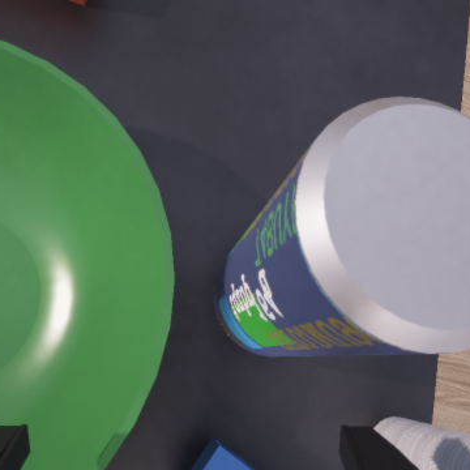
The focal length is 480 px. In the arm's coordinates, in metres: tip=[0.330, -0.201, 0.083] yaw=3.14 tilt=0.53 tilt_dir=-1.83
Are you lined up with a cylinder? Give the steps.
Cylinder: at (458, 448)
Going straight down, the gripper lands at: (172, 407)
Gap right in the picture ≈ 0.091 m
Gap up in the picture ≈ -0.008 m
Picture right, in the arm's axes = (cos(yaw), sin(yaw)) = (cos(3.14), sin(3.14)) = (-1.000, 0.002)
Picture up, in the arm's axes = (-sin(yaw), cos(yaw)) = (-0.002, -1.000)
Move = gap right × picture right + gap up × picture up = 0.091 × (-1.000, 0.002) + (-0.008) × (-0.002, -1.000) = (-0.091, 0.008) m
Target = tip + move = (0.330, -0.201) + (-0.091, 0.008) = (0.239, -0.193) m
Distance to move = √((-0.091)² + 0.008²) = 0.091 m
Lined up (within 0.02 m)? 0.091 ≥ 0.02, so no
